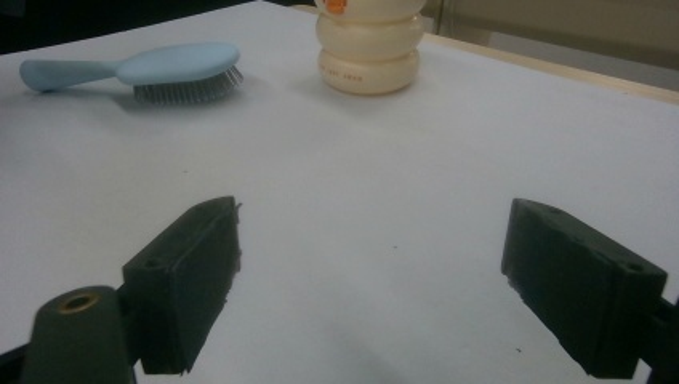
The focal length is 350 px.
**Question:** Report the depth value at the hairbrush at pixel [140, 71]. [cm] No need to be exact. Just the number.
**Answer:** 31

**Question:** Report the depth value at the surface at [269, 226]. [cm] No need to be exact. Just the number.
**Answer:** 21

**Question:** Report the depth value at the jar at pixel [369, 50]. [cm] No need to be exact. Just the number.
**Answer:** 31

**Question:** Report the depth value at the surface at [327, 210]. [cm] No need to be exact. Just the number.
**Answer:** 22

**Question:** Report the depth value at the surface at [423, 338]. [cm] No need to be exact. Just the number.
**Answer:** 15

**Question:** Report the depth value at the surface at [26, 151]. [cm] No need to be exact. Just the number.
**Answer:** 28

